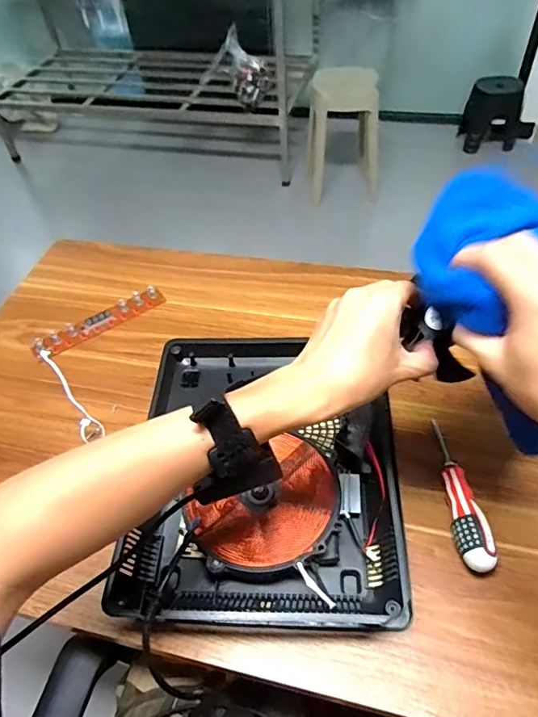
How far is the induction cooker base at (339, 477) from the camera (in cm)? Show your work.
Edge pixels: (101, 597), (412, 595)
Actual span across the line of sight ≈ 34.3 cm
Span in pixels = √((412 − 101)² + (597 − 595)²) = 311 px
Focal length ≈ 490 px
Depth = focal length × actual span ÷ span in pixels = 490 × 34.3 ÷ 311 = 54.0 cm
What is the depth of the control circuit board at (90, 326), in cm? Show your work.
Edge pixels: (33, 353), (161, 293)
Actual span across the line of sight ≈ 21.3 cm
Span in pixels = √((161 − 33)² + (353 − 293)²) = 141 px
Depth = focal length × actual span ÷ span in pixels = 490 × 21.3 ÷ 141 = 74.0 cm
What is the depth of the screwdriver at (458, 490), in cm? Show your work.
Edge pixels: (433, 419), (486, 575)
Actual span across the line of sight ≈ 17.4 cm
Span in pixels = √((486 − 433)² + (575 − 419)²) = 165 px
Depth = focal length × actual span ÷ span in pixels = 490 × 17.4 ÷ 165 = 51.7 cm
